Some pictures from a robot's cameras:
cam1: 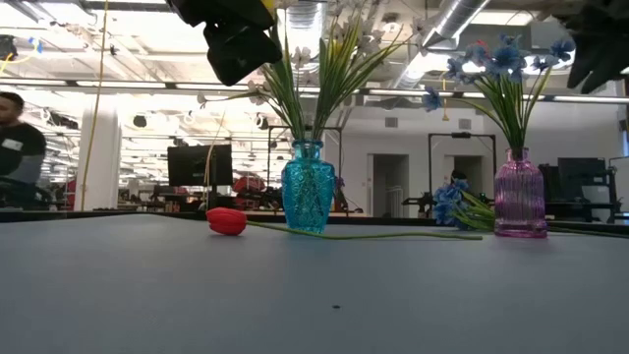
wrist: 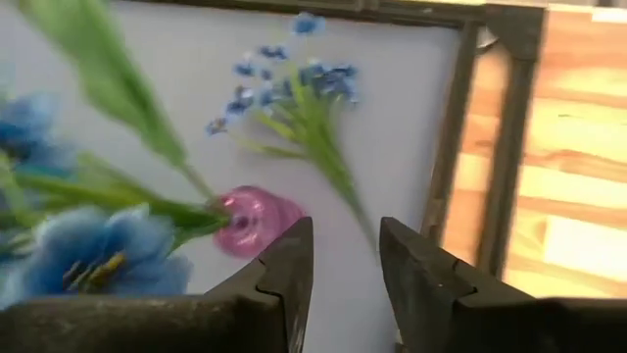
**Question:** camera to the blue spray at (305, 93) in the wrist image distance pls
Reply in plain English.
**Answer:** The blue spray at (305, 93) in the wrist image sits about 0.361 metres away.

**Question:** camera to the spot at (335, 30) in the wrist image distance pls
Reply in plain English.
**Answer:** Maybe 0.374 metres.

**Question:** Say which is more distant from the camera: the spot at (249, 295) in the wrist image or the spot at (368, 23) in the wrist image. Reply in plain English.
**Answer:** The spot at (368, 23) in the wrist image is more distant.

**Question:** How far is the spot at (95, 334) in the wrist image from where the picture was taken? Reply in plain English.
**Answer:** About 0.034 metres.

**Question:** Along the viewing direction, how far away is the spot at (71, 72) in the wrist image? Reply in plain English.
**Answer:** I'd say 0.453 metres.

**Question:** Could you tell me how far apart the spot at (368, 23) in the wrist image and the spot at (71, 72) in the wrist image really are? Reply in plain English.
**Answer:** Somewhere around 0.427 metres.

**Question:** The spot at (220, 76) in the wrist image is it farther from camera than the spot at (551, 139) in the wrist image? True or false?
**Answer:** true

